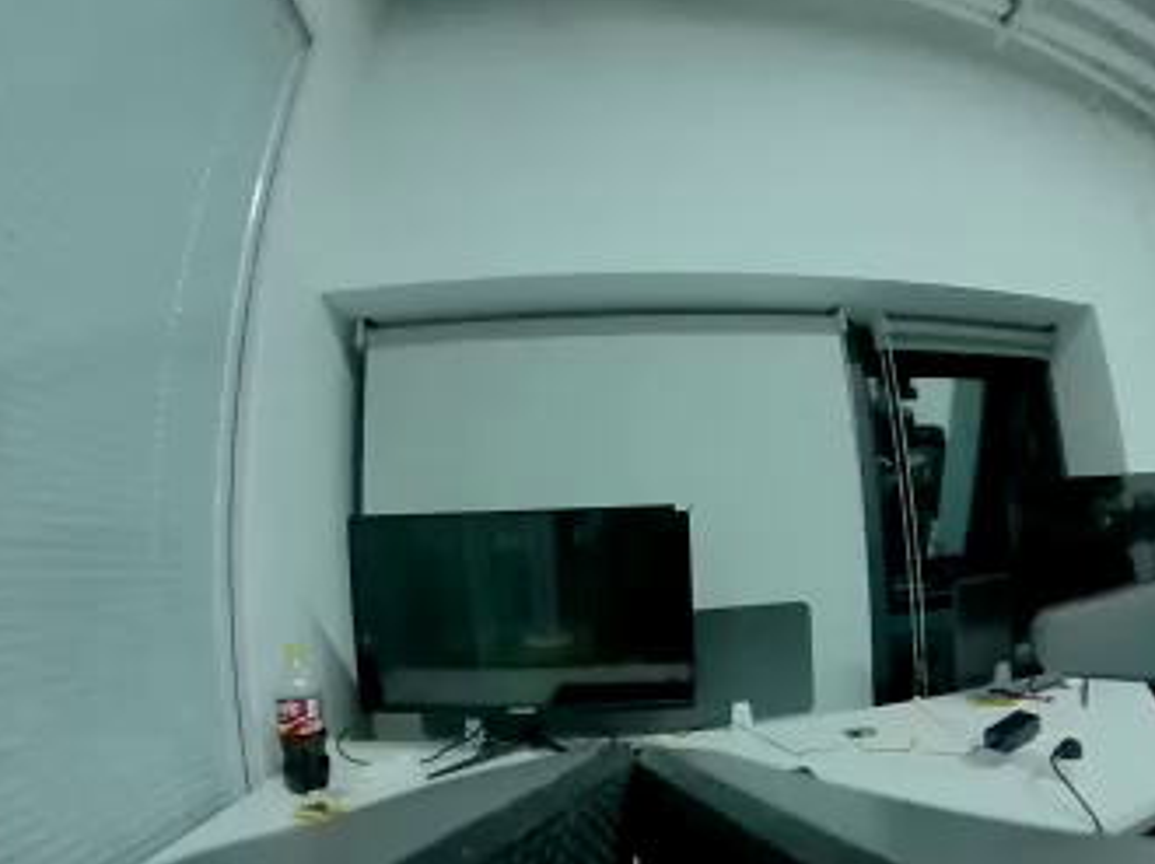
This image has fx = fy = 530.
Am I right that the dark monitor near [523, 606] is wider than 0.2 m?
yes
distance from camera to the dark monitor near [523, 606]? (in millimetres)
about 910 mm
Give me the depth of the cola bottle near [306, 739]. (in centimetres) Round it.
about 74 cm
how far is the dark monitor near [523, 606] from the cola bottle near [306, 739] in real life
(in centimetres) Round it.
about 43 cm
